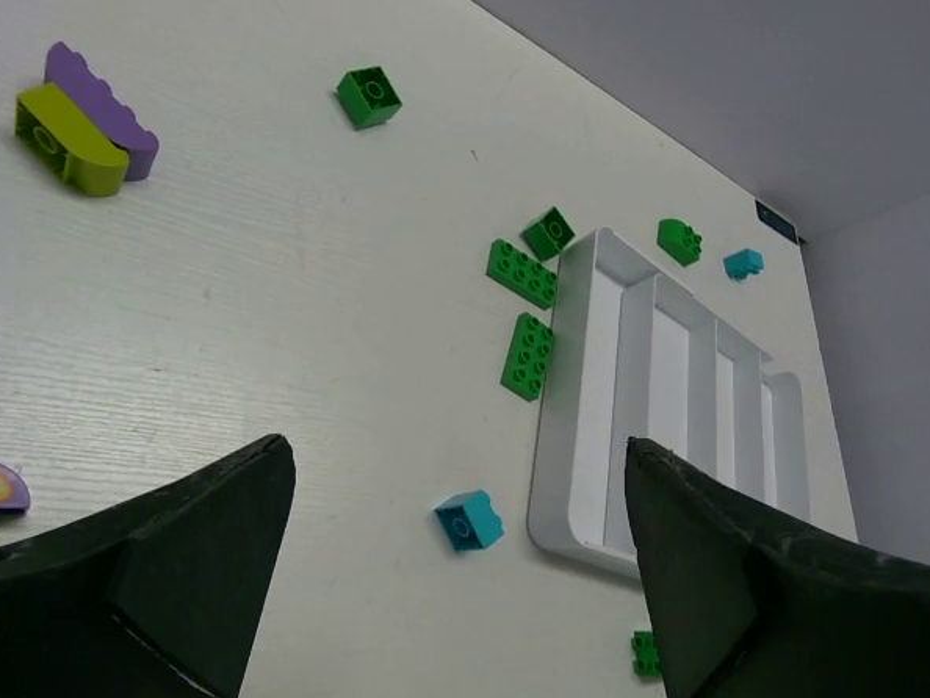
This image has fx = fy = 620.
**If I exchange the positions of the green lego at pixel [519, 273] and the small dark green single-stud brick at pixel [367, 94], which way does the small dark green single-stud brick at pixel [367, 94] travel in this photo, left or right?
1) right
2) left**
1) right

**If you scatter-plot the objects' pixel coordinates on matplotlib's default y-up axes without inverting them, which of the small dark green single-stud brick at pixel [367, 94] or the green lego at pixel [519, 273] is plotted lower?
1) the green lego
2) the small dark green single-stud brick**
2) the small dark green single-stud brick

**Along the image's horizontal, which way should someone push the green lego at pixel [519, 273] to move it toward the small dark green single-stud brick at pixel [367, 94], left or right?
1) right
2) left**
2) left

**If you crop this photo from the bottom edge upward, is the cyan lego at pixel [470, 523] the last of the two to be cut away, compared with the small dark green single-stud brick at pixel [367, 94]?
1) no
2) yes**
1) no

